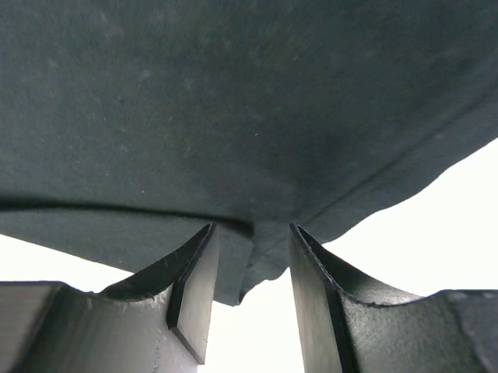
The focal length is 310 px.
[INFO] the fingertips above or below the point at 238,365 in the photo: above
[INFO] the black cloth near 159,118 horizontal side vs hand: left
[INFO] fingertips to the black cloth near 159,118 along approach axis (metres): 0.021
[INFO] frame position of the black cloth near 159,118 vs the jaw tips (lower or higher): higher
